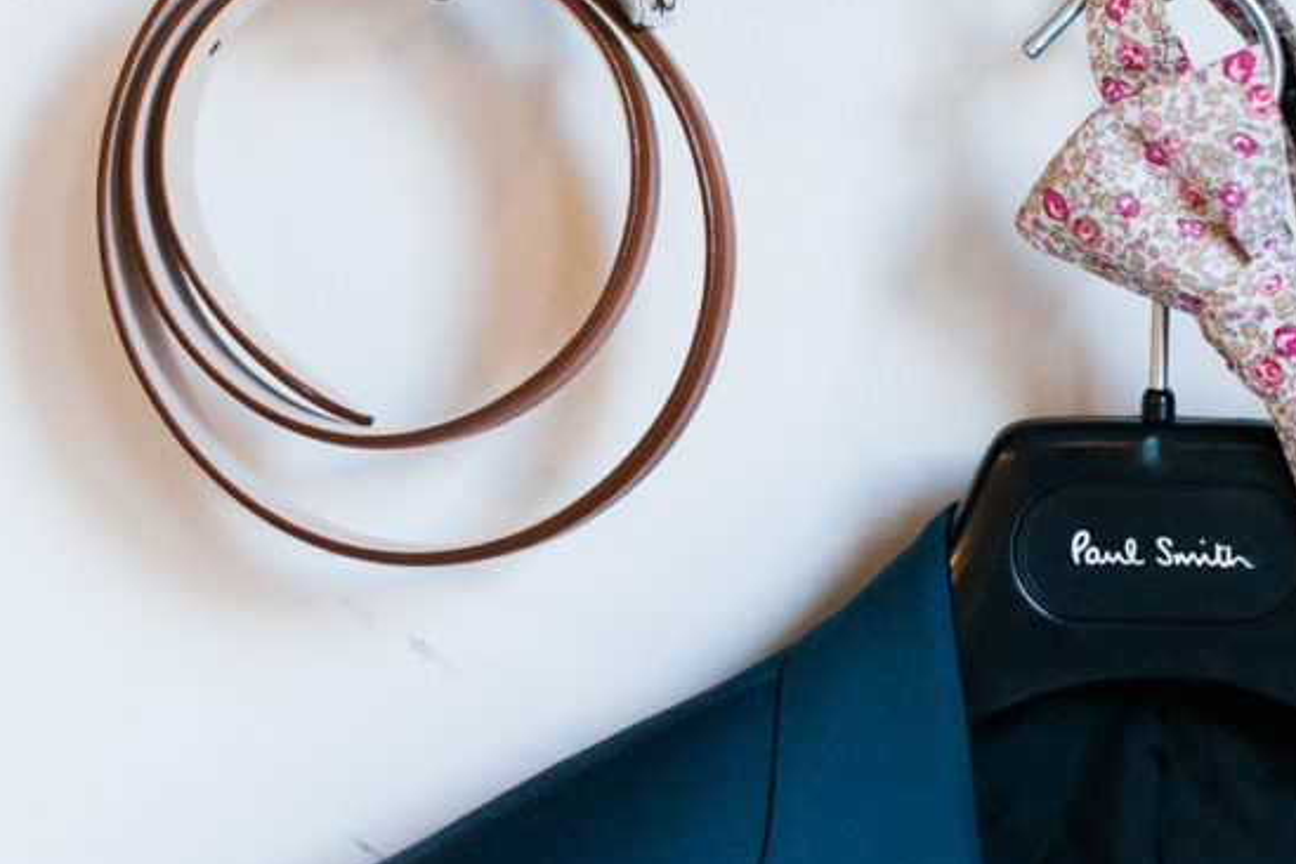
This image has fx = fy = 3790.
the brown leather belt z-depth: 81 cm.
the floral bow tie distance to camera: 75 cm.
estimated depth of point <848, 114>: 83 cm.
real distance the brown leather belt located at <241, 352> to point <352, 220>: 5 cm.
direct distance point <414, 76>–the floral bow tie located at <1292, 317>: 21 cm.
